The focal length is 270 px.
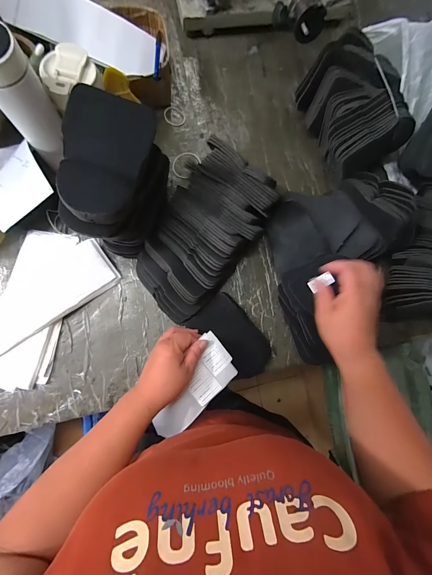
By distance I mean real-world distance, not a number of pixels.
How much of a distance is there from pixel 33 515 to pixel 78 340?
0.253m

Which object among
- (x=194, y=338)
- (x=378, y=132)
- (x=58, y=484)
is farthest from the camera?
(x=378, y=132)

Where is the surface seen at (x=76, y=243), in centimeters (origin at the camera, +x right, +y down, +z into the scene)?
(-25.4, -8.0, 48.8)

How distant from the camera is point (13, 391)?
1.466 feet

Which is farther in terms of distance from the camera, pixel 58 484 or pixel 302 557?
pixel 58 484

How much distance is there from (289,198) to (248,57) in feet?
1.145

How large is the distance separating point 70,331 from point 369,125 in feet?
2.135

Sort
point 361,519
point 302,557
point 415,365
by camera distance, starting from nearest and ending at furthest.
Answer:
1. point 302,557
2. point 361,519
3. point 415,365

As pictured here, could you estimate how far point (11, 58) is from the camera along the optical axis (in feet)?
1.021

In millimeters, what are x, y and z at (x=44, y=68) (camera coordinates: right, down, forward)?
(-242, -309, 377)

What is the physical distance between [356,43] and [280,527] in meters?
0.727

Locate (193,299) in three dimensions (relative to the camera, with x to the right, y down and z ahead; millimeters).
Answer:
(-39, 20, 453)

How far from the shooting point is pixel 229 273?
525 millimetres

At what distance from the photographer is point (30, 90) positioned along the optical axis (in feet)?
1.136

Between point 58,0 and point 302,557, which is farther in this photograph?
point 58,0

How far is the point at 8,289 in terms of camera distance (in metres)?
0.471

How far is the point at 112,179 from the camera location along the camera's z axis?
321 millimetres

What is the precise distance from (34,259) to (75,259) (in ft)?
0.235

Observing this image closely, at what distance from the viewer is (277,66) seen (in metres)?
0.588

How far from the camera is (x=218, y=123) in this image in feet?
1.843

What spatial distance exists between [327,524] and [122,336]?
0.397m

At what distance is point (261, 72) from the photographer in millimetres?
582

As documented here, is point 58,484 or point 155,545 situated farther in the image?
point 58,484
